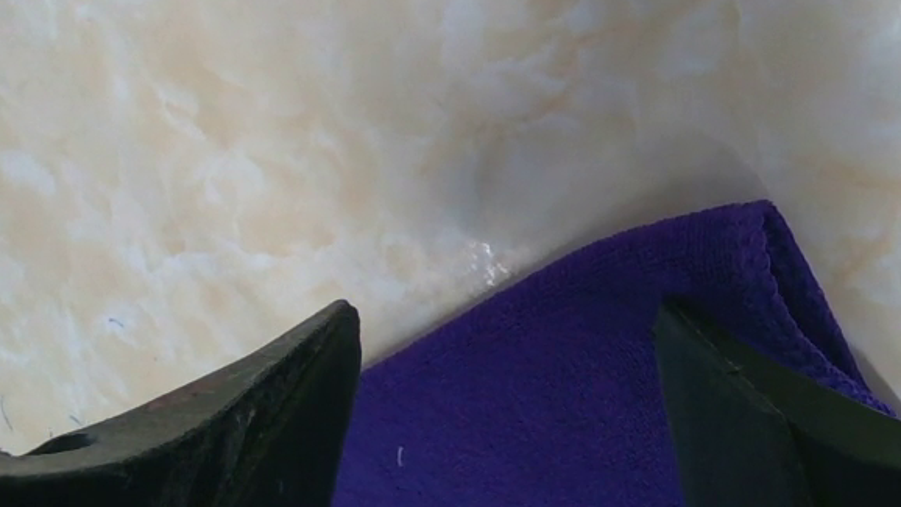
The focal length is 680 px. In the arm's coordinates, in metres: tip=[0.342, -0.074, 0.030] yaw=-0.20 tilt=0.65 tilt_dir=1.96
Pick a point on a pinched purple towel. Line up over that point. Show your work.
Pinched purple towel: pixel (508, 493)
Spot straight below the gripper: (535, 290)
Error right in the picture ≈ -0.009 m
Error up in the picture ≈ -0.067 m
Picture right, in the arm's axes = (cos(yaw), sin(yaw)) = (cos(-0.20), sin(-0.20)) = (0.980, -0.199)
Picture up, in the arm's axes = (-sin(yaw), cos(yaw)) = (0.199, 0.980)
Move = error right × picture right + error up × picture up = -0.009 × (0.980, -0.199) + (-0.067) × (0.199, 0.980) = (-0.022, -0.064) m
Goal = tip + move = (0.342, -0.074) + (-0.022, -0.064) = (0.320, -0.138) m
Distance to move = √((-0.022)² + (-0.064)²) = 0.068 m
Lined up before the move (within 0.02 m)? 0.068 ≥ 0.02, so no
